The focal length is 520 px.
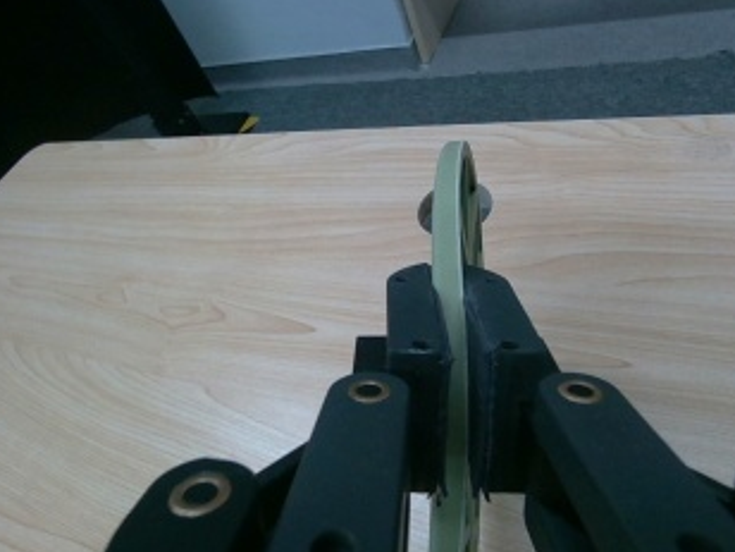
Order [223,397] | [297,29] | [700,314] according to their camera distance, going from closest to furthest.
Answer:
[700,314] < [223,397] < [297,29]

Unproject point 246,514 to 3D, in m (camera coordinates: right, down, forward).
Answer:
(-0.012, 0.025, 0.054)

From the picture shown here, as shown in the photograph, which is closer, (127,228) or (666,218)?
(666,218)

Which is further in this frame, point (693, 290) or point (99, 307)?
point (99, 307)

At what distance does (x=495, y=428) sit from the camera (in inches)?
3.07

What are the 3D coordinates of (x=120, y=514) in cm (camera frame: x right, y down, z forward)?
(-13.4, 13.0, 29.0)

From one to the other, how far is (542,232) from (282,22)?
1511 millimetres

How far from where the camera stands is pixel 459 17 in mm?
1601

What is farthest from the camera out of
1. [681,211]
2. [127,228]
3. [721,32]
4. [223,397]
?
[721,32]

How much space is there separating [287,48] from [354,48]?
0.756 ft

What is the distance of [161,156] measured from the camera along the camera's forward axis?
1.685 ft

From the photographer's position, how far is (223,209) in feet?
1.397

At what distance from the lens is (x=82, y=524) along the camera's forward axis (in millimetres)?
295

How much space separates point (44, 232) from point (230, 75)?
1471 millimetres

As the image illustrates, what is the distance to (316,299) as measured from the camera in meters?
0.333

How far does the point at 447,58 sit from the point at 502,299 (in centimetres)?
155.6

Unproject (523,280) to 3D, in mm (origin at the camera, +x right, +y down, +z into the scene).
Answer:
(88, 3, 288)

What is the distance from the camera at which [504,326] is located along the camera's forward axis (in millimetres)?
83

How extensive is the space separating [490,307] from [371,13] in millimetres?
1557

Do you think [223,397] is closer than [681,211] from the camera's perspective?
No

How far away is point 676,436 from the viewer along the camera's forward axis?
8.35 inches

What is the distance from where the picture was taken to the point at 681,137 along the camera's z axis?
307mm

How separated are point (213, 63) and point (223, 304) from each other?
5.464 feet
